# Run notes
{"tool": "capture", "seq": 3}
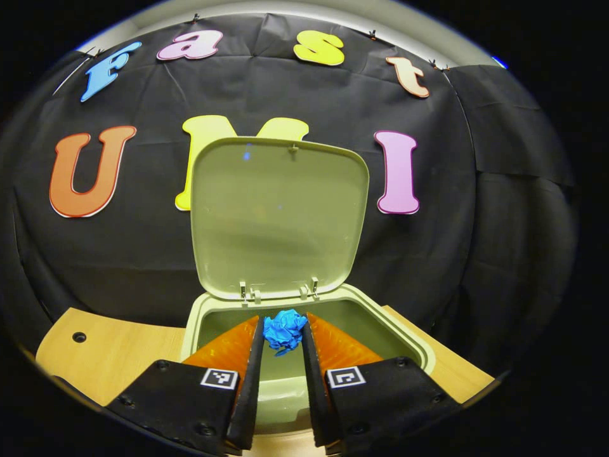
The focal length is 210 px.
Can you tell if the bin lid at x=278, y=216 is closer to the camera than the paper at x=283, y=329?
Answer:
No.
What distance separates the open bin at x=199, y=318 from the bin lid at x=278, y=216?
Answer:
13.8 centimetres.
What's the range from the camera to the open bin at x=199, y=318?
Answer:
15.7 centimetres.
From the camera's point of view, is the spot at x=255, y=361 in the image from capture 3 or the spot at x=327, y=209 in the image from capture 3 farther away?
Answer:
The spot at x=327, y=209 in the image from capture 3.
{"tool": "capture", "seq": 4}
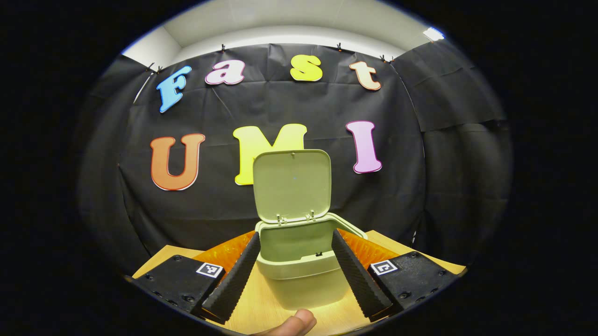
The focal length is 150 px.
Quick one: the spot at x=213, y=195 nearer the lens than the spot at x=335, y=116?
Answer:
Yes.
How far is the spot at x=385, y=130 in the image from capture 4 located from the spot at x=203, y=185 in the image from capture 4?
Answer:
91.3 centimetres.
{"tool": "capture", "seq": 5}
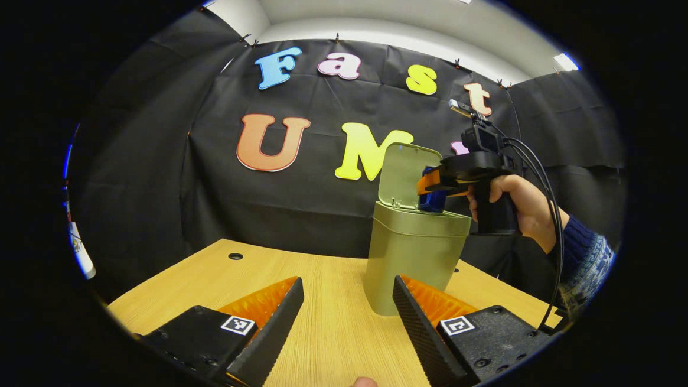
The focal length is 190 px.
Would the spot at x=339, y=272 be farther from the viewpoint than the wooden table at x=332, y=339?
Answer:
Yes.
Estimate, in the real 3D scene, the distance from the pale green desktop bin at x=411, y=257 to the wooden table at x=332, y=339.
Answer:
21.9 centimetres.
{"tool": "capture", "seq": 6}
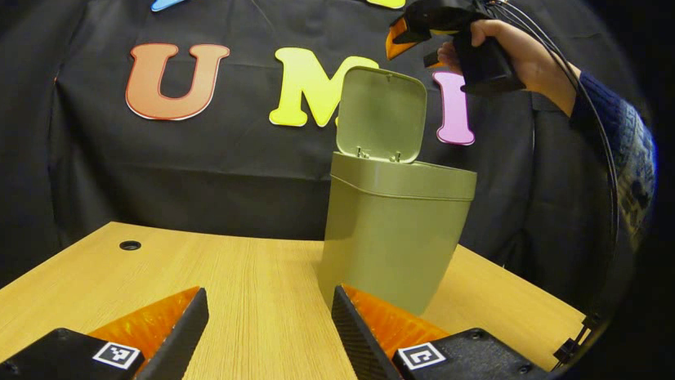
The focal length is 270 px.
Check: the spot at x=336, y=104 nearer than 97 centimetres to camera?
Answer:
Yes.
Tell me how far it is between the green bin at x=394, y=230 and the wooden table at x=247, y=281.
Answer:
26.7 centimetres.
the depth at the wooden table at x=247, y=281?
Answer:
39.8 centimetres.
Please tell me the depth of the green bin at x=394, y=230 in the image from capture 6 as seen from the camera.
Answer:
29.7 centimetres.
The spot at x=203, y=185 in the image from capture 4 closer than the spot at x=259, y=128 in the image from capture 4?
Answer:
Yes.
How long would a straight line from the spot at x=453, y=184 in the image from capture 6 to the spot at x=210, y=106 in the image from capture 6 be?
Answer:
61.5 centimetres.
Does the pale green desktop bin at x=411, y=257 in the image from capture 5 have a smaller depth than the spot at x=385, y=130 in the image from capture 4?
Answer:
Yes.
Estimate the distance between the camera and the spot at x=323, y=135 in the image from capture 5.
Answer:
75.2 centimetres.
